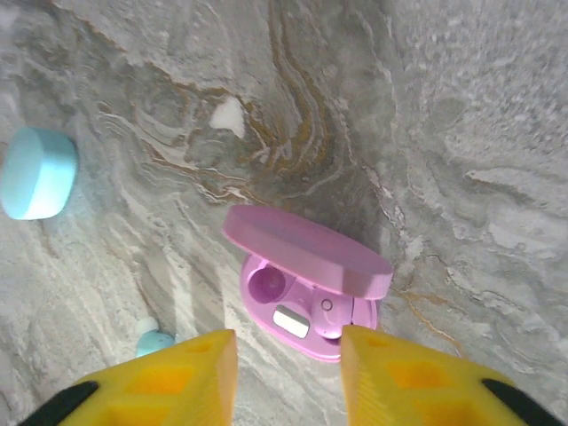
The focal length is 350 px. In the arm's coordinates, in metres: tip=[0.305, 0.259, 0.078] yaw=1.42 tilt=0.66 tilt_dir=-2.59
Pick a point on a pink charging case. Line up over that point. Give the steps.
Pink charging case: at (302, 319)
Going straight down, the gripper lands at: (331, 316)
Offset right in the image ≈ -0.014 m
Offset up in the image ≈ -0.004 m
Image right, in the arm's axes = (cos(yaw), sin(yaw)) = (cos(1.42), sin(1.42)) = (0.150, 0.989)
Image up, in the arm's axes = (-sin(yaw), cos(yaw)) = (-0.989, 0.150)
Move = offset right × image right + offset up × image up = -0.014 × (0.150, 0.989) + (-0.004) × (-0.989, 0.150) = (0.002, -0.014) m
Target = tip + move = (0.305, 0.259) + (0.002, -0.014) = (0.307, 0.245) m
Length of the move = √(0.002² + (-0.014)²) = 0.014 m
Lined up already (within 0.02 m)? 0.014 < 0.02, so yes
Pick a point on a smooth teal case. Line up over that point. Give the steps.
Smooth teal case: at (35, 173)
Going straight down, the gripper lands at: (331, 316)
Offset right in the image ≈ -0.178 m
Offset up in the image ≈ 0.067 m
Image right, in the arm's axes = (cos(yaw), sin(yaw)) = (cos(1.42), sin(1.42)) = (0.150, 0.989)
Image up, in the arm's axes = (-sin(yaw), cos(yaw)) = (-0.989, 0.150)
Move = offset right × image right + offset up × image up = -0.178 × (0.150, 0.989) + 0.067 × (-0.989, 0.150) = (-0.093, -0.166) m
Target = tip + move = (0.305, 0.259) + (-0.093, -0.166) = (0.212, 0.093) m
Length of the move = √((-0.093)² + (-0.166)²) = 0.190 m
Lined up already (within 0.02 m)? 0.190 ≥ 0.02, so no
